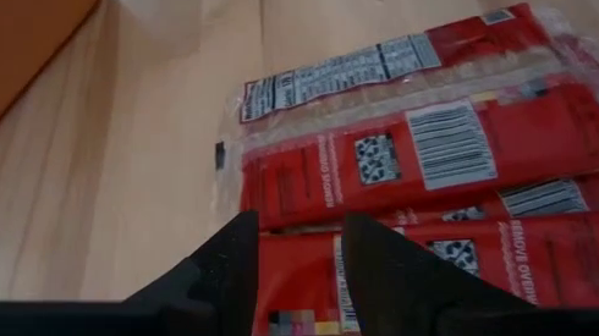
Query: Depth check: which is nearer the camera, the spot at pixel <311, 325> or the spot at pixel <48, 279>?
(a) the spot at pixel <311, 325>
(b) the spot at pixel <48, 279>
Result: (a) the spot at pixel <311, 325>
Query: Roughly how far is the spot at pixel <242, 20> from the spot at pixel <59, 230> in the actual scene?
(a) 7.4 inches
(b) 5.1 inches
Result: (a) 7.4 inches
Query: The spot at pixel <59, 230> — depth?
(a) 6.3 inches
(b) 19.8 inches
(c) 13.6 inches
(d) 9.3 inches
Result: (d) 9.3 inches
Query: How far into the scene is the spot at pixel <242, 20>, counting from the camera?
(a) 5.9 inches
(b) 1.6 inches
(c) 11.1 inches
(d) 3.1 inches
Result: (c) 11.1 inches
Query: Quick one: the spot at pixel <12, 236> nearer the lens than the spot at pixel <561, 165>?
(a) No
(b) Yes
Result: (a) No
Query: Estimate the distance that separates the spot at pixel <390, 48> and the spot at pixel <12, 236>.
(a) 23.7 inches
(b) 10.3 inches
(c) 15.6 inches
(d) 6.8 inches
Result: (b) 10.3 inches
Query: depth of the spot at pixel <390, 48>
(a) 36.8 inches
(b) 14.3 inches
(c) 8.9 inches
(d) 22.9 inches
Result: (c) 8.9 inches
